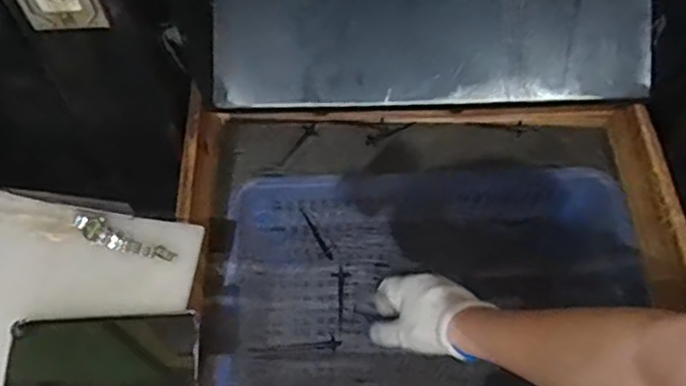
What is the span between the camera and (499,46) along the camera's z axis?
0.74 metres

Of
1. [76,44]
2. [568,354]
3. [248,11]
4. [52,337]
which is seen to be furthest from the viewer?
[248,11]

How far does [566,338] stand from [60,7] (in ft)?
1.62

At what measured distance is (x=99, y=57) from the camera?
621 mm

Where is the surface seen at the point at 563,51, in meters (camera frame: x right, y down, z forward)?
(0.246, -0.158, 0.732)

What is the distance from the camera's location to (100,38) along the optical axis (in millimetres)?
598

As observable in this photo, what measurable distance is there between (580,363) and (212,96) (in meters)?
0.45

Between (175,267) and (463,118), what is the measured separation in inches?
16.57

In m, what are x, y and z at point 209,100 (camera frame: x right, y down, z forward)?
(-0.145, -0.099, 0.701)

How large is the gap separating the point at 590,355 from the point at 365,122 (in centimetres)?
45.2

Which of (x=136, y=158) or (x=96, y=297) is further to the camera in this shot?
(x=136, y=158)

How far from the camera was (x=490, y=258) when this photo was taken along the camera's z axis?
0.79 metres

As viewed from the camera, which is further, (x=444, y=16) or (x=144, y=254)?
(x=444, y=16)

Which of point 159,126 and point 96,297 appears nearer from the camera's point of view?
point 96,297

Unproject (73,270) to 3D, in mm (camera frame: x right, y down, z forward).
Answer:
(-243, 70, 578)

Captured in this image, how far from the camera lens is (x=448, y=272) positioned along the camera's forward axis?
790mm

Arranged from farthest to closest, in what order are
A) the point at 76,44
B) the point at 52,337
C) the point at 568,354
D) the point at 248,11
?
the point at 248,11 > the point at 76,44 > the point at 52,337 > the point at 568,354

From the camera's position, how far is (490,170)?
0.81 metres

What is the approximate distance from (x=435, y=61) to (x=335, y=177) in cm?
18.1

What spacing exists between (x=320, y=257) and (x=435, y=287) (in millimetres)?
161

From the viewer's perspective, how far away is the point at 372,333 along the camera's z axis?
2.261 ft

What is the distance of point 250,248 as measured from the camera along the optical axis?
75.1 cm

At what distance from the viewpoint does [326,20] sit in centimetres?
72.4
